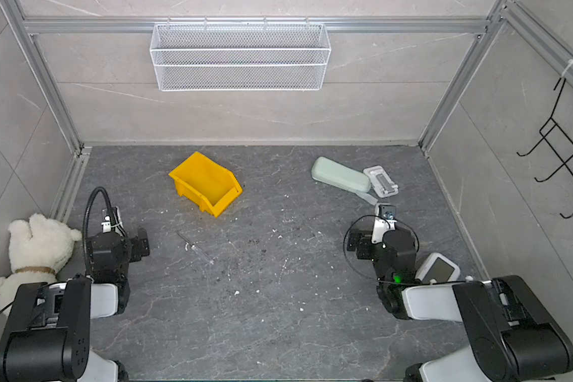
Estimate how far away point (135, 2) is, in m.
0.908
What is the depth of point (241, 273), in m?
0.940
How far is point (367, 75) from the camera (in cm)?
107.3
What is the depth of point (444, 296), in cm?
57.8
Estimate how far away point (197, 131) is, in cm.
123.8
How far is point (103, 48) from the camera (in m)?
1.007
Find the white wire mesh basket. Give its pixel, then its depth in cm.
(178, 63), 95.8 cm
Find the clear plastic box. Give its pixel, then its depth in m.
(384, 185), 1.110 m
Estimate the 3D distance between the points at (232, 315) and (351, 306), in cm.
29.0
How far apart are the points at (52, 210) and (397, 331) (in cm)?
101.6
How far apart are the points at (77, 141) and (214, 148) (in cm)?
46.5
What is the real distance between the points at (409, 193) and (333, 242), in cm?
30.9
